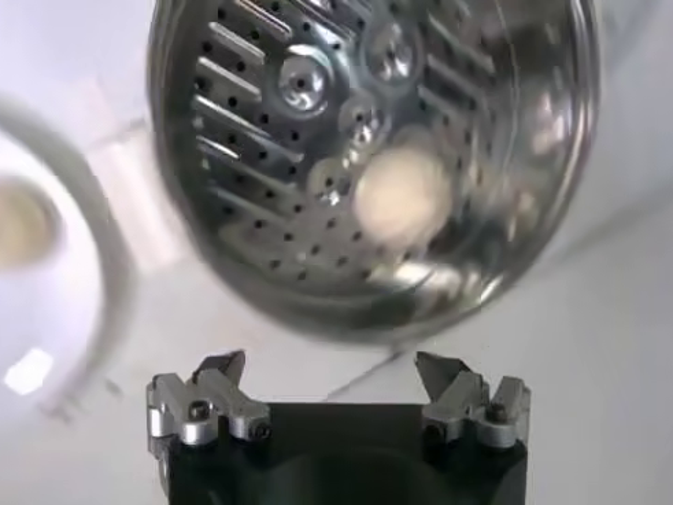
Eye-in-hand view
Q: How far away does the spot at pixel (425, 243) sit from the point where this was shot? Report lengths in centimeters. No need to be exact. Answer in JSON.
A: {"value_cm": 38}
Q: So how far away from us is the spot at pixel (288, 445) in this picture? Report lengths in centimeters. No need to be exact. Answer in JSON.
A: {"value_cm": 14}
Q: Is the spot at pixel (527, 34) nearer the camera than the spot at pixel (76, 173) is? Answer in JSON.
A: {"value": true}
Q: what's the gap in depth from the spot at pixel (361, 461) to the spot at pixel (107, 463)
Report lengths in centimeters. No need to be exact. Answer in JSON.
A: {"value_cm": 33}
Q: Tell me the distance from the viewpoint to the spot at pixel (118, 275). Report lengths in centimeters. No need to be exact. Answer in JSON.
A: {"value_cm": 43}
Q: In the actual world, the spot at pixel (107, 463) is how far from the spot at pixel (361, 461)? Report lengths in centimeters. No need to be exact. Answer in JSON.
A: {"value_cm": 44}
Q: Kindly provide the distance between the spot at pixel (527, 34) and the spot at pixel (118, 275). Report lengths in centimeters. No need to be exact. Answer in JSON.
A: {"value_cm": 42}
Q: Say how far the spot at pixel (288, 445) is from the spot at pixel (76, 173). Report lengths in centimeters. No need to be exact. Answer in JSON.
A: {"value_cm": 37}
